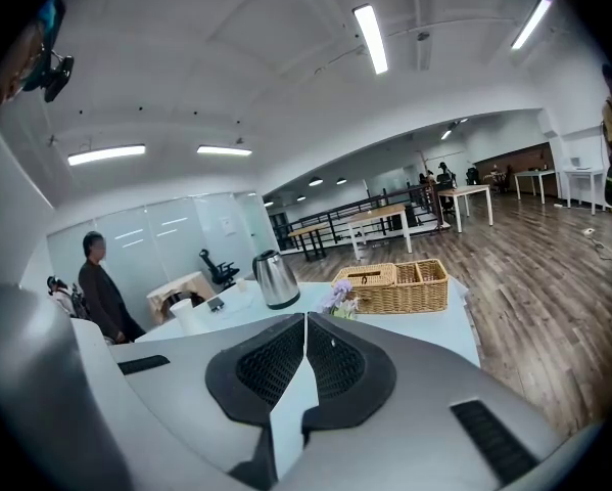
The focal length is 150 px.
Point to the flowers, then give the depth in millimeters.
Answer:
[340, 298], 347 millimeters

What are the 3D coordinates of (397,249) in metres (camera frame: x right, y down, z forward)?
(1.563, 0.068, 2.409)

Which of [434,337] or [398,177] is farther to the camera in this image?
[398,177]

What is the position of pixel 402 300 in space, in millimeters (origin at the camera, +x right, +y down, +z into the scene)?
(234, 135, 332)

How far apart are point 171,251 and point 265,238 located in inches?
101.98

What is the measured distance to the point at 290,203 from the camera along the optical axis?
5.16 meters

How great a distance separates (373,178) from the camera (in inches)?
148.44

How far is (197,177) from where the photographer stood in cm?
309.1

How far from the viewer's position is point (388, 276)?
37.7 cm

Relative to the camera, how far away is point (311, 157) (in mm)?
3351

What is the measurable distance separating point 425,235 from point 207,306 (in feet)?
10.96

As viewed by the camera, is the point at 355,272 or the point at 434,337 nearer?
the point at 434,337

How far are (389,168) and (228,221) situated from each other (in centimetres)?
441.6

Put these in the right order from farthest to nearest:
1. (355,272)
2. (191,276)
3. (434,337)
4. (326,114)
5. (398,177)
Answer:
1. (398,177)
2. (326,114)
3. (191,276)
4. (355,272)
5. (434,337)

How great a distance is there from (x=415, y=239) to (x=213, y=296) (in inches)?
144.08

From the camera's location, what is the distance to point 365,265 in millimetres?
2278

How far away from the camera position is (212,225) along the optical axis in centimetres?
335.0

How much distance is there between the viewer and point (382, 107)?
219.6 centimetres
